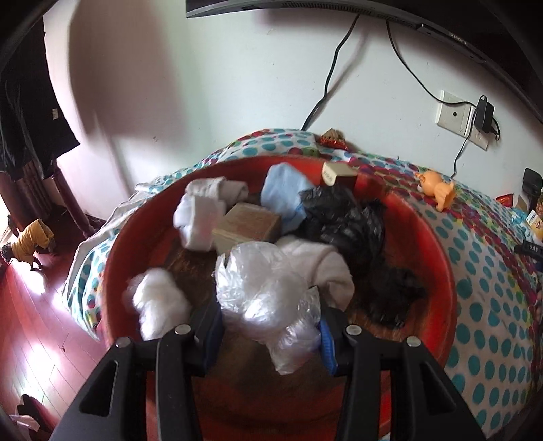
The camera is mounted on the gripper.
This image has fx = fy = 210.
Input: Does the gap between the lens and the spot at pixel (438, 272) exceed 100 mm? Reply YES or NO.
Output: YES.
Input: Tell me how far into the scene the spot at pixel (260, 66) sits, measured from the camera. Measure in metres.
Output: Roughly 0.346 m.
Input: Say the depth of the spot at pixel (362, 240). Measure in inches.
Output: It's about 6.4 in away.
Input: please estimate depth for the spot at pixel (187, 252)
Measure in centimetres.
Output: About 21.1 cm.
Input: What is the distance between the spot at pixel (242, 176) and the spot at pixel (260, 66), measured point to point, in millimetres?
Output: They're about 288 mm apart.
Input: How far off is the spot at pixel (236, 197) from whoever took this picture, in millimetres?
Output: The depth is 246 mm.
